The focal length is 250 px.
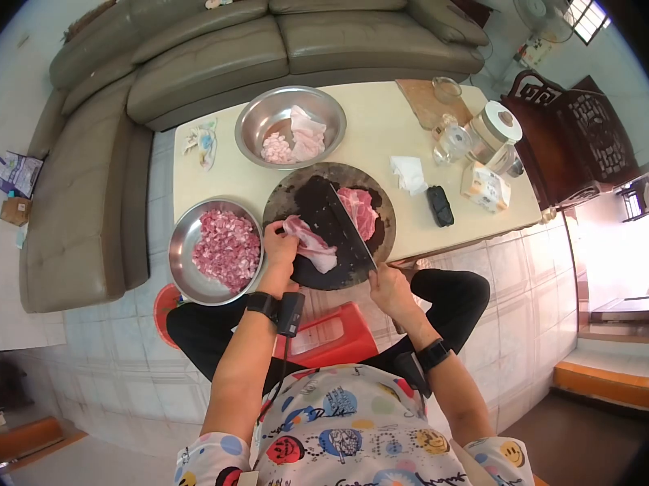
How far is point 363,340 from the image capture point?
1.921 ft

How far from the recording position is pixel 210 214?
0.600m

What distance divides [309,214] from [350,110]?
40.8cm

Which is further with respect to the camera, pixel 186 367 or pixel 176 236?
pixel 186 367

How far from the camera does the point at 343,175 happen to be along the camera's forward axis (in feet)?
1.991

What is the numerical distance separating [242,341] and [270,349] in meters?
0.049

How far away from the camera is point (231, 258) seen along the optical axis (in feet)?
1.845

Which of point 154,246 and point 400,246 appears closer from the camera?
point 400,246

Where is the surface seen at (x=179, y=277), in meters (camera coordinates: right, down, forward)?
(-0.374, 0.085, 0.562)

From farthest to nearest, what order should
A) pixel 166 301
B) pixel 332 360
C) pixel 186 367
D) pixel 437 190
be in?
pixel 186 367, pixel 166 301, pixel 437 190, pixel 332 360

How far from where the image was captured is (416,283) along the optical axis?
26.34 inches

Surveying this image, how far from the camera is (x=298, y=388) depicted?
0.384 m

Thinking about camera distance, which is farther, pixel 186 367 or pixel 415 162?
pixel 186 367

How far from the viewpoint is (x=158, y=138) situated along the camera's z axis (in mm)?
1255

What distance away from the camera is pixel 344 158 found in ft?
2.287

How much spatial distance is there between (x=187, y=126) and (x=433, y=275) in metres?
0.881

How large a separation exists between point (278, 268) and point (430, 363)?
0.313 meters

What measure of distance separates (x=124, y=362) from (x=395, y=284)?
140.8 centimetres

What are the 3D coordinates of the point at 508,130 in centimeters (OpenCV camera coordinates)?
(51.5, -32.0, 50.3)

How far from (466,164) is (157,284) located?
1.455m

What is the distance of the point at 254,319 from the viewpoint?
359 millimetres

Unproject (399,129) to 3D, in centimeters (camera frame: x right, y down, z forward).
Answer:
(23.8, -35.9, 70.2)

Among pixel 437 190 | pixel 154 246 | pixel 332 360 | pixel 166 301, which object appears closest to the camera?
pixel 332 360
